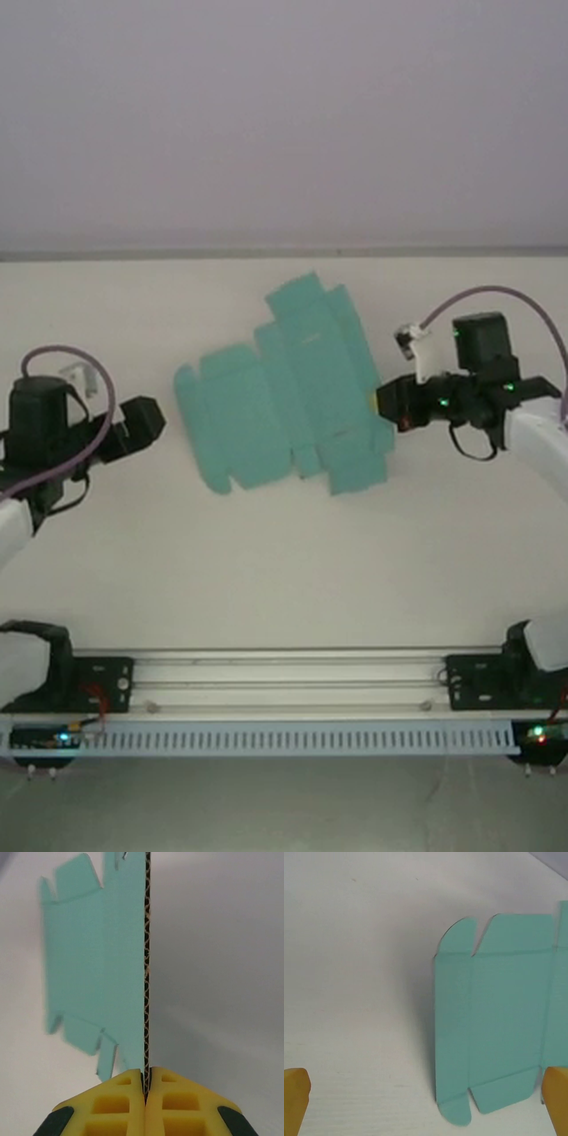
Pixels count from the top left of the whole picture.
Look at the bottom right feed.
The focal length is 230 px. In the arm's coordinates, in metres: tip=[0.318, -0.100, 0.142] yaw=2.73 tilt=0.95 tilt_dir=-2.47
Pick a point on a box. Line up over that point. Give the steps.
Box: pixel (495, 1018)
Where the gripper would land: (340, 1077)
Gap right in the picture ≈ 0.126 m
Gap up in the picture ≈ 0.054 m
Picture right, in the arm's axes = (cos(yaw), sin(yaw)) = (cos(2.73), sin(2.73)) = (-0.916, 0.400)
Picture up, in the arm's axes = (-sin(yaw), cos(yaw)) = (-0.400, -0.916)
Move = gap right * picture right + gap up * picture up = 0.126 * (-0.916, 0.400) + 0.054 * (-0.400, -0.916) = (-0.137, 0.001) m
New position = tip + move = (0.318, -0.100) + (-0.137, 0.001) = (0.181, -0.099) m
Length of the move = sqrt((-0.137)^2 + 0.001^2) = 0.137 m
Lined up to begin with (within 0.02 m)? 0.137 >= 0.02, so no
